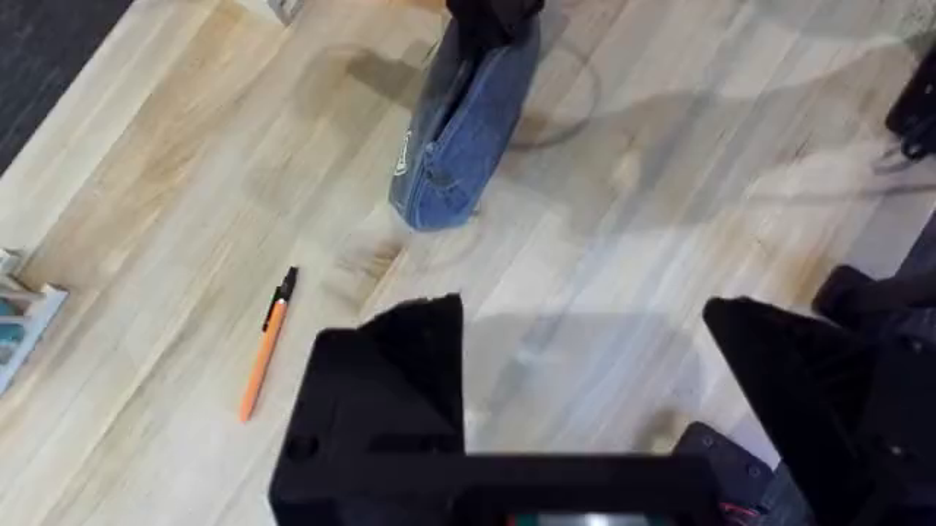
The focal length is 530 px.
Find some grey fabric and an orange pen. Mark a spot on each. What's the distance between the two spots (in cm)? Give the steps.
Grey fabric: at (465, 114), depth ~ 40.5 cm
Orange pen: at (284, 291), depth ~ 49.0 cm
Difference in the image plane ~ 21.7 cm
Depth difference = 49.0 - 40.5 = 8.5 cm
Straight-line distance = sqrt(difference in the image plane**2 + depth difference**2) = sqrt(21.7**2 + 8.5**2) = 23.3 cm
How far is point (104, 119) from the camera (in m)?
0.549
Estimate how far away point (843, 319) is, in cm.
42.5
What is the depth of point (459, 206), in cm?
45.9
